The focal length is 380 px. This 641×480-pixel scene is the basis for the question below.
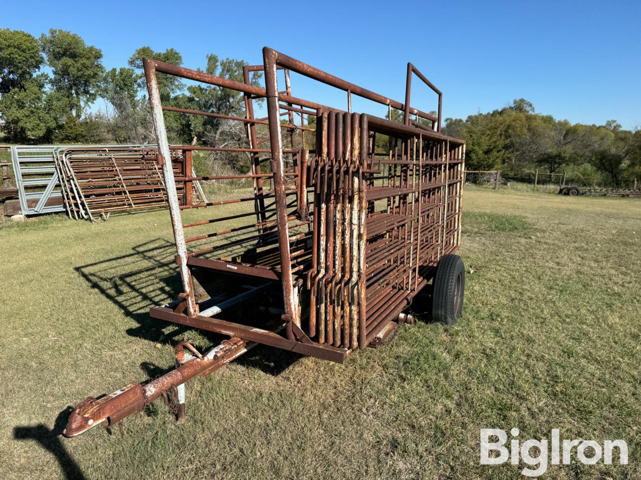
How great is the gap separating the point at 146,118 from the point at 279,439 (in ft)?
121

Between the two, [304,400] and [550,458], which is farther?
[304,400]

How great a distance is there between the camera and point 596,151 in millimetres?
34531

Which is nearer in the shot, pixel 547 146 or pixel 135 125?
pixel 135 125

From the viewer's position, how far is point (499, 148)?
3719 centimetres

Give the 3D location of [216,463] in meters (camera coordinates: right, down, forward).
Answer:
(-0.66, 1.41, 2.39)

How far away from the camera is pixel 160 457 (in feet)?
7.98

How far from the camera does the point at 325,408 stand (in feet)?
9.50

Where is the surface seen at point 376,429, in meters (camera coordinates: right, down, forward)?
(0.39, 1.34, 2.67)

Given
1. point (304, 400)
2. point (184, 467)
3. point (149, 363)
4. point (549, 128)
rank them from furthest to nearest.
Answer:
point (549, 128) → point (149, 363) → point (304, 400) → point (184, 467)

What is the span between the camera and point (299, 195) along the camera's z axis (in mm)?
2613

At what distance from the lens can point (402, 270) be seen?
3584 mm

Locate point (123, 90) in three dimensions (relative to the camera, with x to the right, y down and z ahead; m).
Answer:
(-23.30, -17.73, 44.84)

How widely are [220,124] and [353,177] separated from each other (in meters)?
33.8

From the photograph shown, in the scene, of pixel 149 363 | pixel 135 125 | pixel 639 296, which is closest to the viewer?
pixel 149 363

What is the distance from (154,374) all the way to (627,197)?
29.3 m

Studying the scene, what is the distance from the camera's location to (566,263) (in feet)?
22.6

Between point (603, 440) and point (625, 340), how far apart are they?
6.14 feet

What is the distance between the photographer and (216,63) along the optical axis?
37.8 m

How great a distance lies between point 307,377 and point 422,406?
3.21 ft

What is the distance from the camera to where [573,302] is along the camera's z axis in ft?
16.3

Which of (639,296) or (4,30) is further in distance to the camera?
(4,30)

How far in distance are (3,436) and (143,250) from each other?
5514 mm
